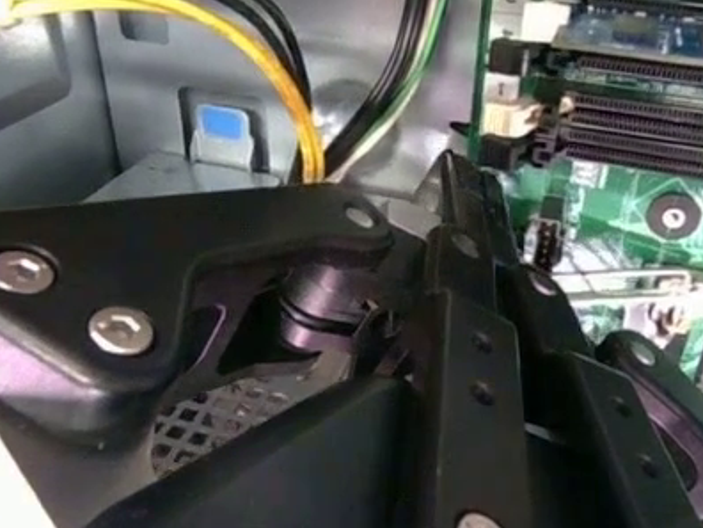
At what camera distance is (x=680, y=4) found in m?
0.126

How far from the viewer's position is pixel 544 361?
0.341 ft

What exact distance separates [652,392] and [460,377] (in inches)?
1.74

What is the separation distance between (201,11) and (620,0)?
0.256 feet

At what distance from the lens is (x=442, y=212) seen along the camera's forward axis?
0.140 metres

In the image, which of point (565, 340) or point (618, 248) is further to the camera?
point (618, 248)

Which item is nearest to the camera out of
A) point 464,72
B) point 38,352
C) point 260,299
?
point 38,352

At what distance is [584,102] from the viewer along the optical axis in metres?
0.144

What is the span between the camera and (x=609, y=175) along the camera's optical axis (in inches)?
6.19

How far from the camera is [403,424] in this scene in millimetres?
82

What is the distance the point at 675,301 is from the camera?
0.164 meters

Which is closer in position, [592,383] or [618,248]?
[592,383]

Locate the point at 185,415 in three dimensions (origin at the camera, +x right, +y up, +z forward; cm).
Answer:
(-2.9, -2.6, 12.5)

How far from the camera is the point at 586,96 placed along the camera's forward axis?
143 mm

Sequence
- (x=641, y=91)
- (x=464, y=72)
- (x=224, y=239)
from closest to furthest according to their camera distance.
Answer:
(x=224, y=239) → (x=641, y=91) → (x=464, y=72)

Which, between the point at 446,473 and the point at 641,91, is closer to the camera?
the point at 446,473

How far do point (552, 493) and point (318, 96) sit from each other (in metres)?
0.127

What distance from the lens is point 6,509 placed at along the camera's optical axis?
70 millimetres

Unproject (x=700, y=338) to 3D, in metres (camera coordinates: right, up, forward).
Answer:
(0.086, -0.018, 0.166)

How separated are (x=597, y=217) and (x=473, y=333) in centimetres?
8.5

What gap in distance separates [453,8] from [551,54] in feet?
0.109

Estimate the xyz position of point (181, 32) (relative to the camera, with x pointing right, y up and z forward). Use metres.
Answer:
(-0.045, 0.061, 0.188)
